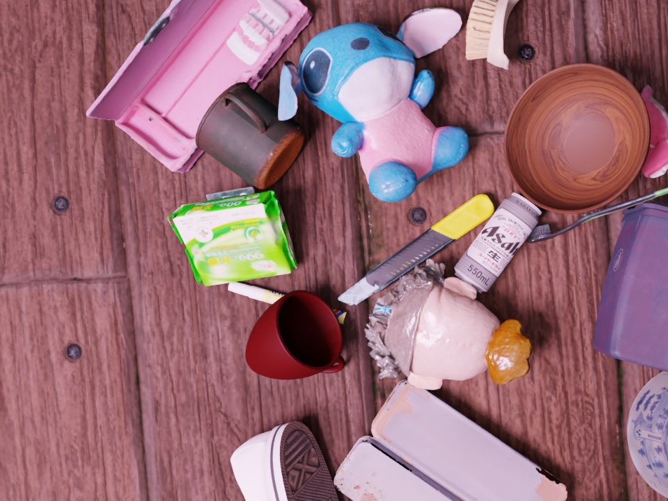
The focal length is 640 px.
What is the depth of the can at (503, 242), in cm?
68.3
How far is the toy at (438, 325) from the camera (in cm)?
66.2
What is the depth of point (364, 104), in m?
0.617
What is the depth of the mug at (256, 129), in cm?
66.1
